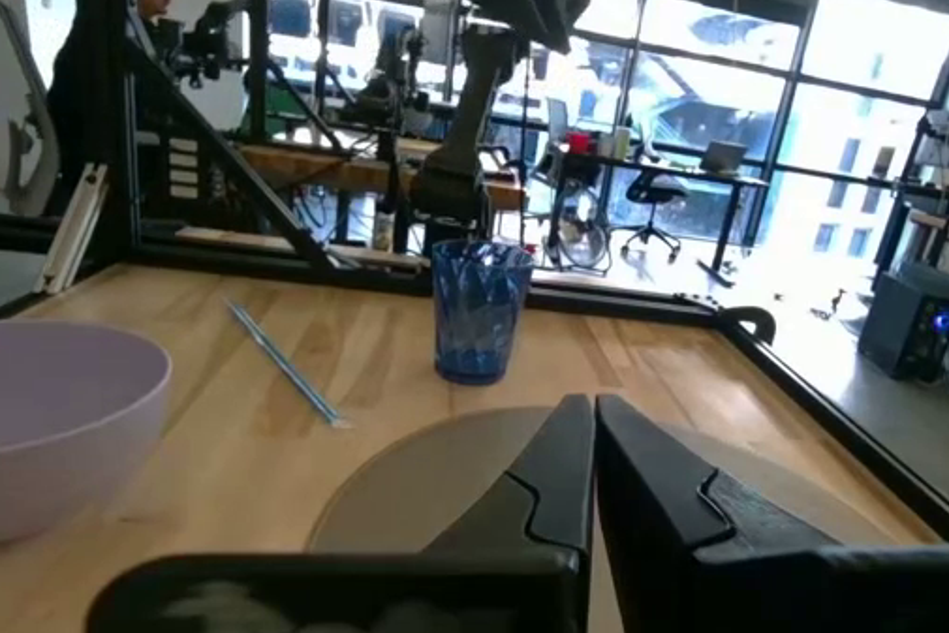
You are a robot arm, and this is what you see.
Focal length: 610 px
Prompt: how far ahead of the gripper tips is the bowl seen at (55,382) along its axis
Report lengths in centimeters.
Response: About 22.5 centimeters.

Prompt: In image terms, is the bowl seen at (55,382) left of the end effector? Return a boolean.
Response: True

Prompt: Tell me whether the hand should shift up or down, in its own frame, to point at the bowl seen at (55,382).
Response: Down.

